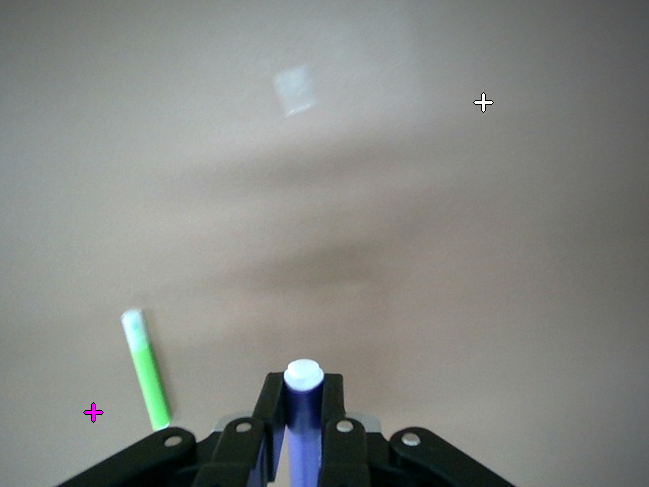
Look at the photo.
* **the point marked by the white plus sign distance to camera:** 30 centimetres.
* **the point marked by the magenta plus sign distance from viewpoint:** 40 centimetres.
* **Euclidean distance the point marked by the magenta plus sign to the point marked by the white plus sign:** 46 centimetres.
